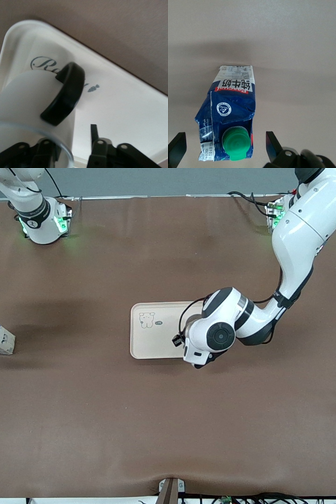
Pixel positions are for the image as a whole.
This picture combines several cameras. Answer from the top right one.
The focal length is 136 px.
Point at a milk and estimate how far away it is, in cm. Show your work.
Location: (229, 115)
Edge pixels: (197, 113), (254, 113)
Apparent size = 254 - 197 = 57 px
Actual size ≈ 6.4 cm
Distance = focal length · actual size / apparent size = 136 · 6.4 / 57 = 15.3 cm
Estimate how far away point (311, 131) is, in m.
0.380
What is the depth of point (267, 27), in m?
0.287
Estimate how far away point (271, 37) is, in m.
0.294
